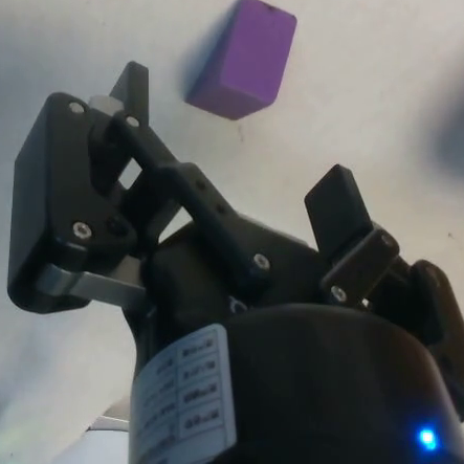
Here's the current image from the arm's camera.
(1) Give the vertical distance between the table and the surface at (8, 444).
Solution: It's 2.1 centimeters up.
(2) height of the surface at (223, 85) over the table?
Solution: It's 3.0 centimeters up.
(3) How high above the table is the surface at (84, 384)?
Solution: Its height is 0.0 centimeters.
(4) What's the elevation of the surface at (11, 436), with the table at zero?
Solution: Its height is 1.9 centimeters.
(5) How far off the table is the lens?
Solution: The camera is at 28.5 centimeters.
